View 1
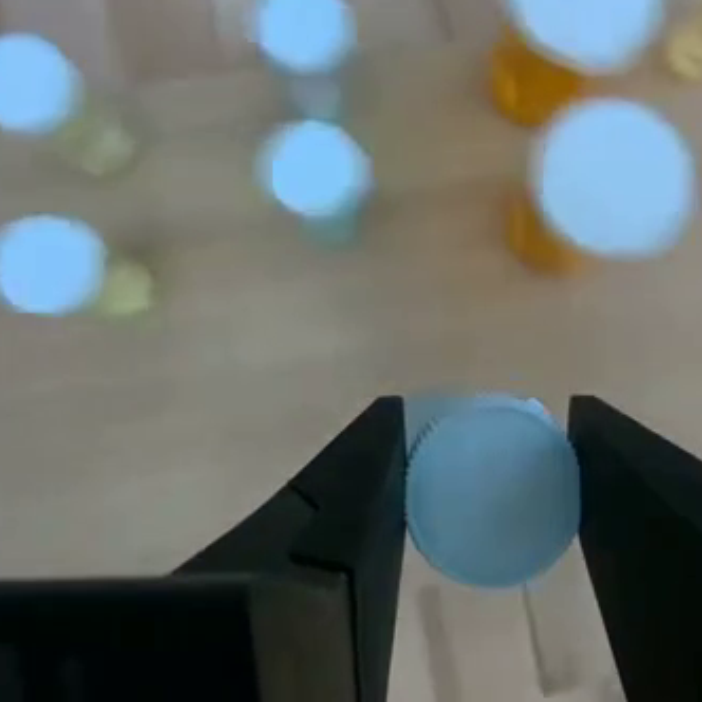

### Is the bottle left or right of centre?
Left.

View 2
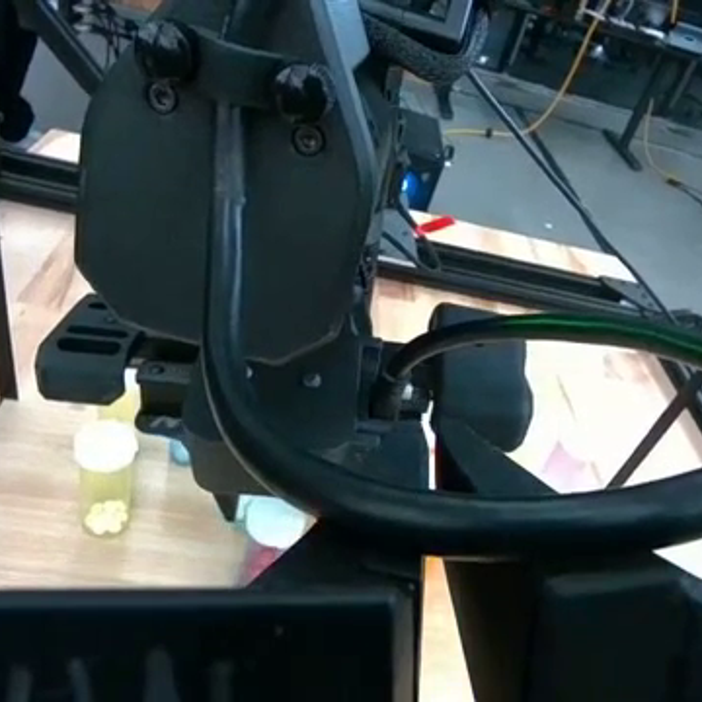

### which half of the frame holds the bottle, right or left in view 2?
Left.

